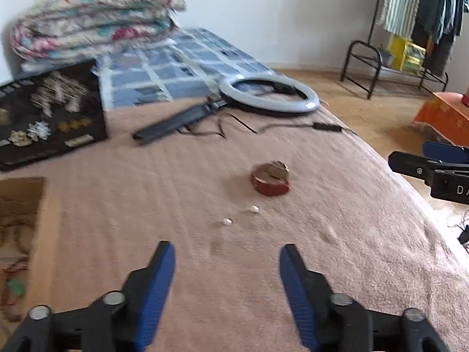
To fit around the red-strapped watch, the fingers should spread six centimetres.
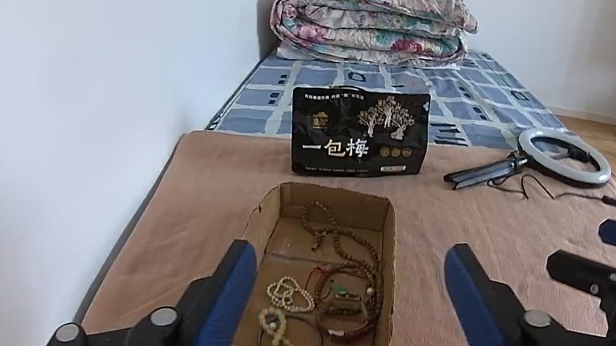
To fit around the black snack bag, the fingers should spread fifteen centimetres.
